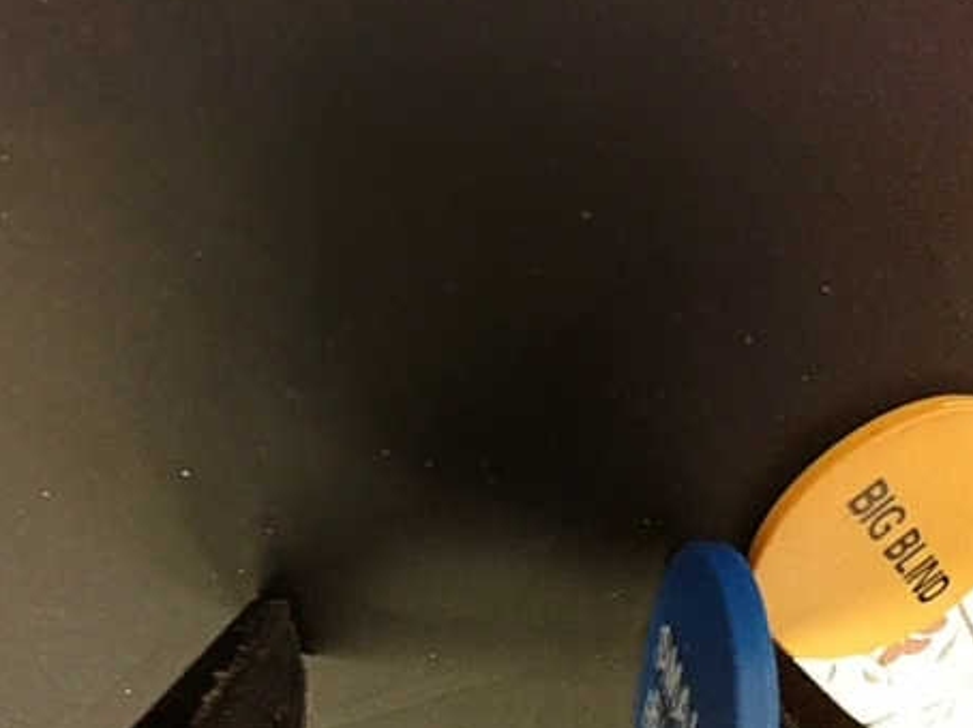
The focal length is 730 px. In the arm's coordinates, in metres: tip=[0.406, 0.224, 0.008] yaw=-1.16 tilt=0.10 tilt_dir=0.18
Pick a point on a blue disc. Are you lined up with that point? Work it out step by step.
Blue disc: pixel (706, 684)
Where the gripper would land: (488, 631)
Offset right in the image: about 0.023 m
Offset up in the image: about 0.013 m (measured in the arm's xy plane; from this camera angle, the point appears below the landing spot)
Image right, in the arm's axes = (cos(yaw), sin(yaw)) = (cos(-1.16), sin(-1.16)) = (0.399, -0.917)
Image up, in the arm's axes = (-sin(yaw), cos(yaw)) = (0.917, 0.399)
Move = offset right * image right + offset up * image up = 0.023 * (0.399, -0.917) + 0.013 * (0.917, 0.399) = (0.021, -0.016) m
Target = tip + move = (0.406, 0.224) + (0.021, -0.016) = (0.427, 0.208) m
Distance to move = sqrt(0.021^2 + (-0.016)^2) = 0.026 m
Lined up (within 0.02 m)? 0.026 >= 0.02, so no
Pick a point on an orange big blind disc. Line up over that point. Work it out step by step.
Orange big blind disc: pixel (892, 527)
Where the gripper would land: (488, 631)
Offset right in the image: about 0.056 m
Offset up in the image: about 0.015 m
Image right, in the arm's axes = (cos(yaw), sin(yaw)) = (cos(-1.16), sin(-1.16)) = (0.399, -0.917)
Image up, in the arm's axes = (-sin(yaw), cos(yaw)) = (0.917, 0.399)
Move = offset right * image right + offset up * image up = 0.056 * (0.399, -0.917) + 0.015 * (0.917, 0.399) = (0.036, -0.045) m
Target = tip + move = (0.406, 0.224) + (0.036, -0.045) = (0.442, 0.179) m
Distance to move = sqrt(0.036^2 + (-0.045)^2) = 0.058 m
Lined up before the move (within 0.02 m)? 0.058 >= 0.02, so no
